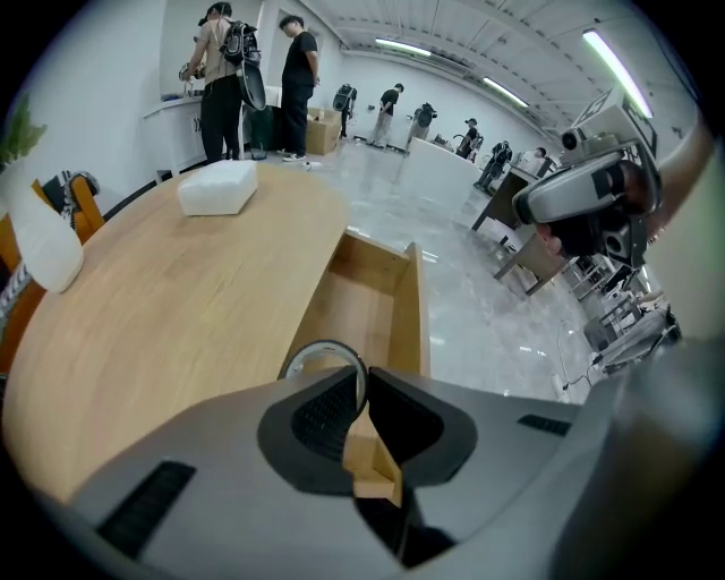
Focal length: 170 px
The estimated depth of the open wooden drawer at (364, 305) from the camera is 29.9 cm.
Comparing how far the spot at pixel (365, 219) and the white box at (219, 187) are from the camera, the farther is the spot at pixel (365, 219).
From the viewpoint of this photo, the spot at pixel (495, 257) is 134.8 cm away.
